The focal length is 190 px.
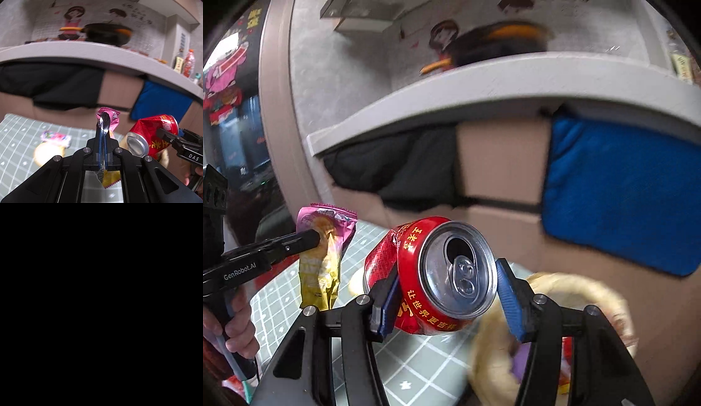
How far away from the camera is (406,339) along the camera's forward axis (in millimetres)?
245

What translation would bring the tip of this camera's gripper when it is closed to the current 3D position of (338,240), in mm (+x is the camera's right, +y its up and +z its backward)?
(-108, 9, -29)

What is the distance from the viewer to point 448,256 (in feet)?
0.34

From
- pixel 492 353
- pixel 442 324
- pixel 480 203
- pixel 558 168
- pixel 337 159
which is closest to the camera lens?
pixel 442 324

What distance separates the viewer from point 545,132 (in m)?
0.22

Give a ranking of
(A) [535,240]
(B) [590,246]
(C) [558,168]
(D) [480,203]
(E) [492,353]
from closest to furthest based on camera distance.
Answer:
1. (E) [492,353]
2. (C) [558,168]
3. (B) [590,246]
4. (A) [535,240]
5. (D) [480,203]

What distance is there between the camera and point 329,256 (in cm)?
15.1

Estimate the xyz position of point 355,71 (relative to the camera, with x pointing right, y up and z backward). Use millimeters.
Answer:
(-531, 779, -764)

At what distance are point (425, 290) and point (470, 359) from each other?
0.663ft

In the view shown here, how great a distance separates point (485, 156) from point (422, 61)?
0.90m

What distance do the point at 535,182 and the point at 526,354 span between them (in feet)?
0.79

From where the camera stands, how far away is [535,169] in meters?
0.25

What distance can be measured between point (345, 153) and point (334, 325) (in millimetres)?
591

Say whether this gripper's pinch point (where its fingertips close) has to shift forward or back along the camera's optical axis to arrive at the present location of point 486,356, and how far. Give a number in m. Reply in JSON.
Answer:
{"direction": "forward", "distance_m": 0.059}

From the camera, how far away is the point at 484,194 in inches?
12.78

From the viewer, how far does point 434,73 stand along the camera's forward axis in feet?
2.65

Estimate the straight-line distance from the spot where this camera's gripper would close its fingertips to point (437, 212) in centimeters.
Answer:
29.0

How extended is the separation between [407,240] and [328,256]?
107 mm

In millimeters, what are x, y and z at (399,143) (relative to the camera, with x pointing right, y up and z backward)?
(-104, 138, -366)

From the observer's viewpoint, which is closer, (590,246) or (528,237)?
(590,246)

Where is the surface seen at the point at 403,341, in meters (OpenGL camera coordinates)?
(-0.074, -0.202, -0.243)

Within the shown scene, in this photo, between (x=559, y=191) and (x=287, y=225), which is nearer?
(x=559, y=191)

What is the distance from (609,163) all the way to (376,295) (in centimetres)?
27.2

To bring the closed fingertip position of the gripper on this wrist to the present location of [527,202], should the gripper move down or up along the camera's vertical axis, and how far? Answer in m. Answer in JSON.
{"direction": "up", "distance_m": 0.051}

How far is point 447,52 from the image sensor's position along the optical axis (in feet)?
1.31

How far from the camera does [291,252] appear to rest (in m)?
0.12
